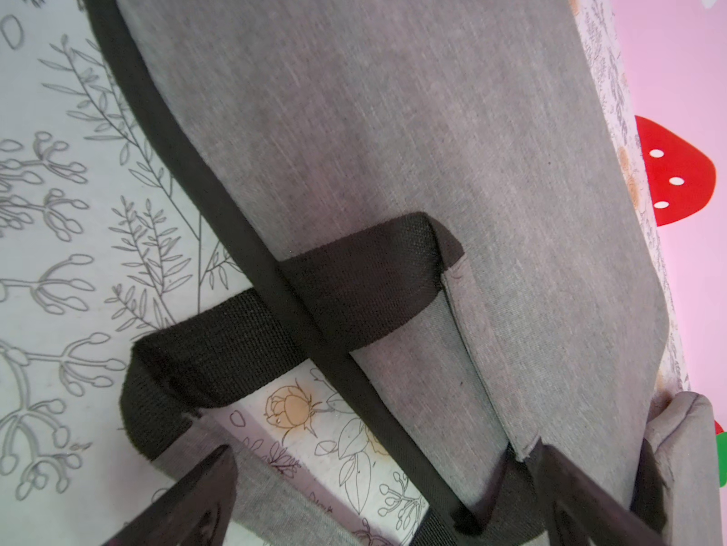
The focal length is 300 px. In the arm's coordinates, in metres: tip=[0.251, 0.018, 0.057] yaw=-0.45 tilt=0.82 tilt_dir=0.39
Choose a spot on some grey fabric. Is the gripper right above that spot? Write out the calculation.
Grey fabric: at (274, 510)
Going straight down, the gripper lands at: (324, 415)
Gap right in the image ≈ -0.022 m
Gap up in the image ≈ -0.027 m
Image right, in the arm's axes = (cos(yaw), sin(yaw)) = (cos(-0.45), sin(-0.45)) = (0.900, -0.435)
Image up, in the arm's axes = (-sin(yaw), cos(yaw)) = (0.435, 0.900)
Move = gap right × image right + gap up × image up = -0.022 × (0.900, -0.435) + (-0.027) × (0.435, 0.900) = (-0.032, -0.015) m
New position = tip + move = (0.251, 0.018) + (-0.032, -0.015) = (0.219, 0.003) m
Distance to move = √((-0.032)² + (-0.015)²) = 0.035 m
Lined up (within 0.02 m)? 0.035 ≥ 0.02, so no
